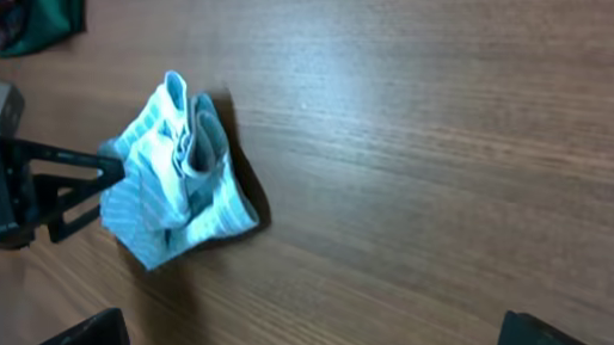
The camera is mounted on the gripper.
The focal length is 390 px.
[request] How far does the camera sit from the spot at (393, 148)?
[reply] 0.23 m
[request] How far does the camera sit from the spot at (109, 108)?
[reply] 0.41 m
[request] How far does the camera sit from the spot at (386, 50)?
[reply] 0.23 m
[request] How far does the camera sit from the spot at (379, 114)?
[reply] 0.23 m
